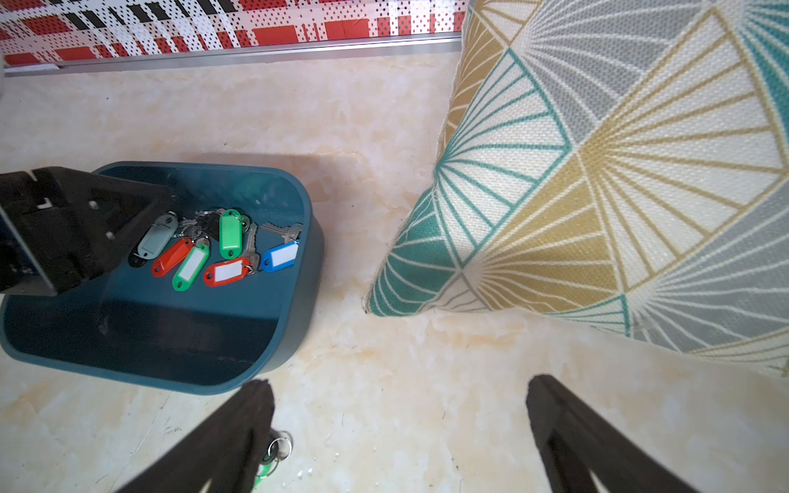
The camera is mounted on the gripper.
* **lateral move to align with the green-tagged key at (x=276, y=448):** 0.097 m left
* **the green-tagged key at (x=276, y=448) distance from viewpoint:** 0.220 m
* **the green-tagged key at (x=276, y=448) vertical offset from gripper line, tool frame:** 0.147 m down
